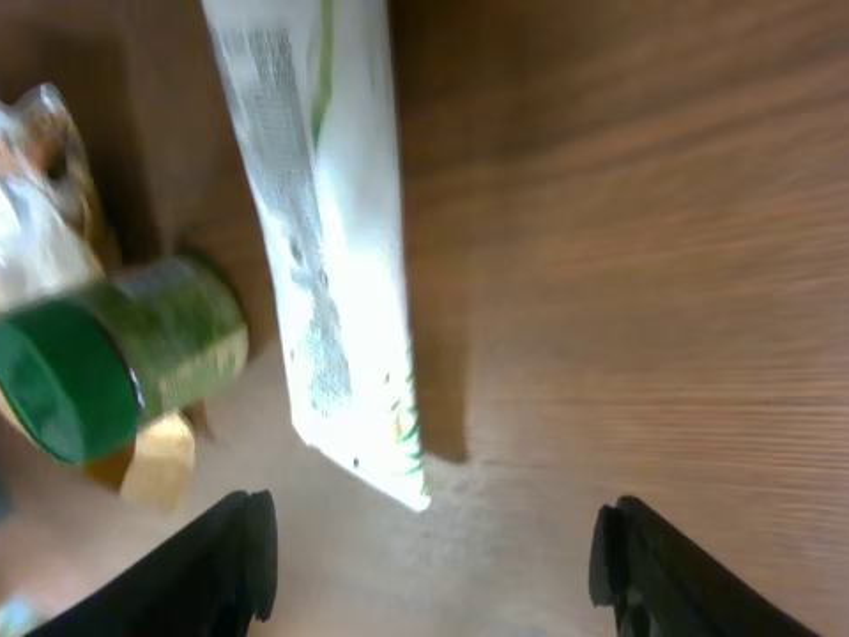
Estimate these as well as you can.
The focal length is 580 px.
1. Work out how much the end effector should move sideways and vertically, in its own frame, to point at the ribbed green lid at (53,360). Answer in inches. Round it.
5 in left, then 1 in down.
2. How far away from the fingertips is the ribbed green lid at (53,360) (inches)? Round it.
Approximately 7 in.
